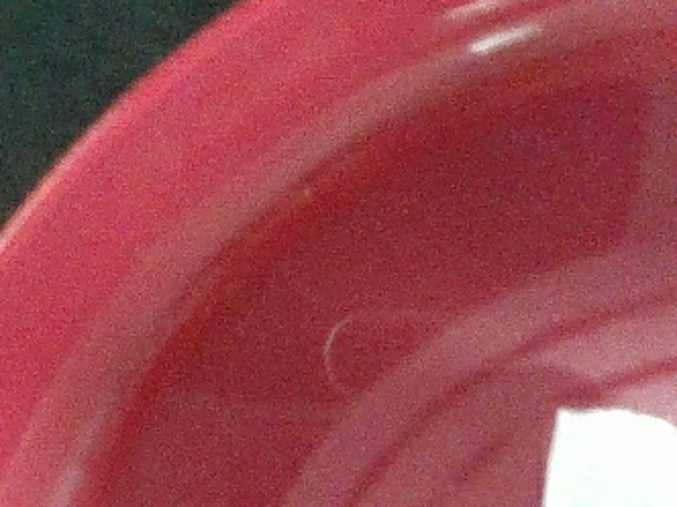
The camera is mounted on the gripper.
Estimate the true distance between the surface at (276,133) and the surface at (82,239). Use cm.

2.2

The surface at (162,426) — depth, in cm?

13.0

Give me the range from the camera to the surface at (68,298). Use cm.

12.2

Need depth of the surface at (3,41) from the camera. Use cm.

13.3

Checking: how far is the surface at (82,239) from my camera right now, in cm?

11.8

